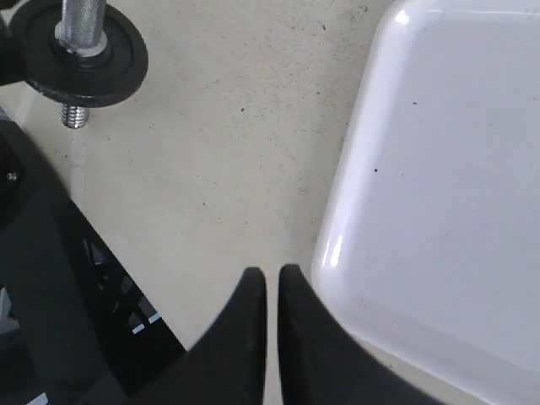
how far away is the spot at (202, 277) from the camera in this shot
The distance between the lens and the spot at (202, 277) is 30.6 cm.
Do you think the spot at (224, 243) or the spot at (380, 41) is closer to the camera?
Of the spot at (224, 243) and the spot at (380, 41), nearest the camera position is the spot at (380, 41).
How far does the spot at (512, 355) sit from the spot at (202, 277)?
In the real scene, the spot at (202, 277) and the spot at (512, 355) are separated by 19.6 cm, point to point.
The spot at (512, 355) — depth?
Measured from the camera, the spot at (512, 355) is 20.1 cm away.
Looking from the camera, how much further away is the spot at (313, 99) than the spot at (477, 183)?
The range offset of the spot at (313, 99) beyond the spot at (477, 183) is 5.4 cm.
